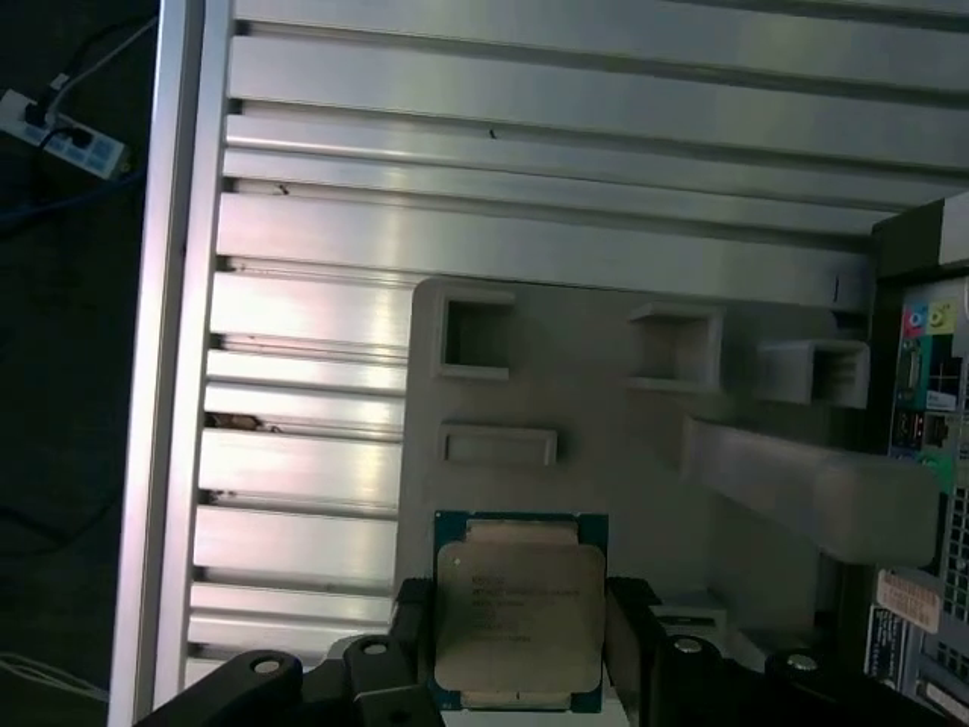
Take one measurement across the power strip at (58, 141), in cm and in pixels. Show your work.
True span ≈ 7.5 cm
Opposite edges: (52, 155), (70, 118)
Span in pixels = √((70 − 52)² + (155 − 118)²) = 41 px
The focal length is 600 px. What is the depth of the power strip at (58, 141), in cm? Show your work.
Distance from the camera = focal length × true span / span in pixels = 600 × 7.5 / 41 = 109.8 cm
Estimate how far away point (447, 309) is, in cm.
26.4
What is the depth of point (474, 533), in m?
0.153
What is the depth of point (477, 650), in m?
0.148
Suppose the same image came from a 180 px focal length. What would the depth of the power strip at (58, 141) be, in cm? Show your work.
Distance from the camera = focal length × true span / span in pixels = 180 × 7.5 / 41 = 32.9 cm
